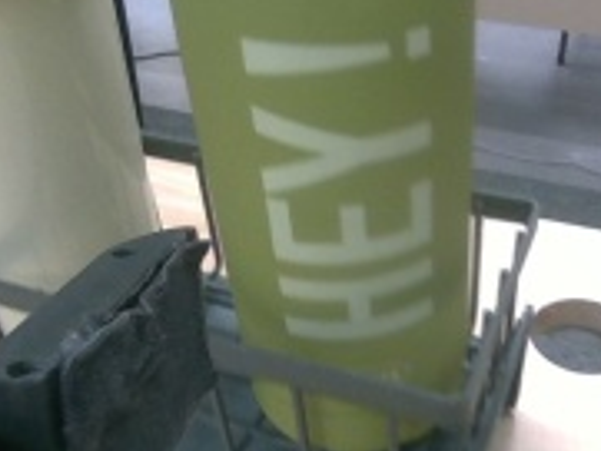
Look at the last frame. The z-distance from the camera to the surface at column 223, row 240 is 190 millimeters.
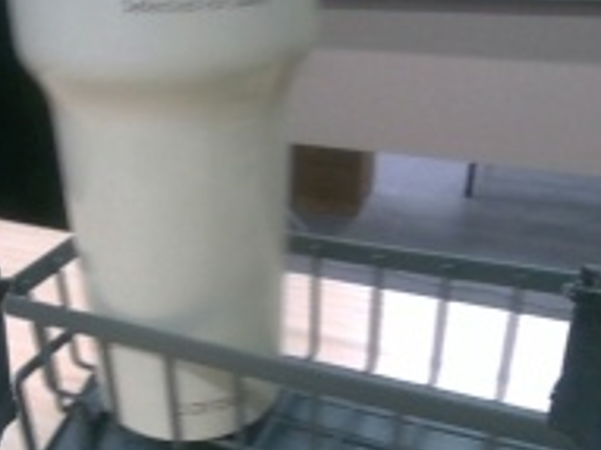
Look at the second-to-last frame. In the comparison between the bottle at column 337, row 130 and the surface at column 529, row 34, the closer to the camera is the bottle at column 337, row 130.
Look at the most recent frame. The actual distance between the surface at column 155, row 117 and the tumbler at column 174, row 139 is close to 9 millimeters.
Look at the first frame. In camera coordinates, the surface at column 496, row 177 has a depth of 1623 millimeters.
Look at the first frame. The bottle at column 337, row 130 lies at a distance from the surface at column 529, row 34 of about 2340 millimeters.
